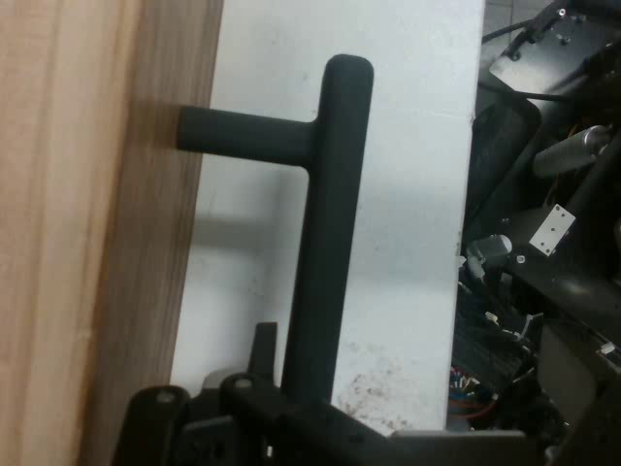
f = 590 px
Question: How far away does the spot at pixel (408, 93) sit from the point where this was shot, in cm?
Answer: Roughly 25.6 centimetres from the viewpoint.

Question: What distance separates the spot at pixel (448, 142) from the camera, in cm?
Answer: Approximately 25.6 centimetres.

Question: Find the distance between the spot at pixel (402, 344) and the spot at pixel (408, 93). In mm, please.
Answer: Just about 109 millimetres.

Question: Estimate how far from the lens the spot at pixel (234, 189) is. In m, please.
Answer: Estimated at 0.251 metres.

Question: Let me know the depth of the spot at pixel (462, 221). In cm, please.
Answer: About 25.6 centimetres from the camera.

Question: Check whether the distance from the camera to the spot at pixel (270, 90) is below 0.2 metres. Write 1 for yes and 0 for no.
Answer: 0

